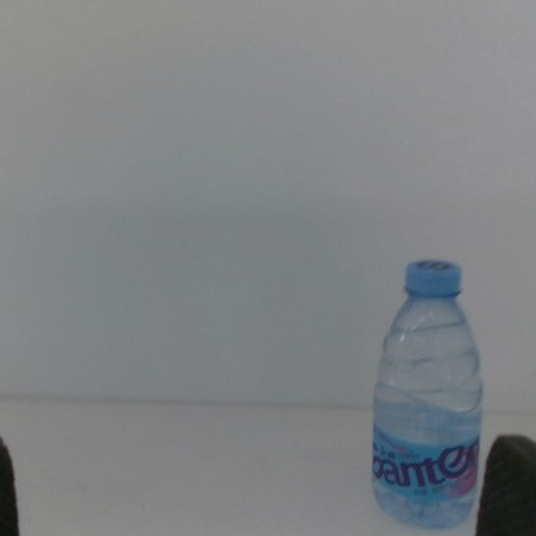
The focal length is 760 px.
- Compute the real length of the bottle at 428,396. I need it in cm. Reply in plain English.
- The object referred to as the bottle at 428,396 is roughly 16.2 cm long.
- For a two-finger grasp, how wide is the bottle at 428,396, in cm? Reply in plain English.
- The estimated width of the bottle at 428,396 is 6.1 cm.
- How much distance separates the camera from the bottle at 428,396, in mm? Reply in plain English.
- From the viewpoint of this photo, the bottle at 428,396 is 451 mm away.
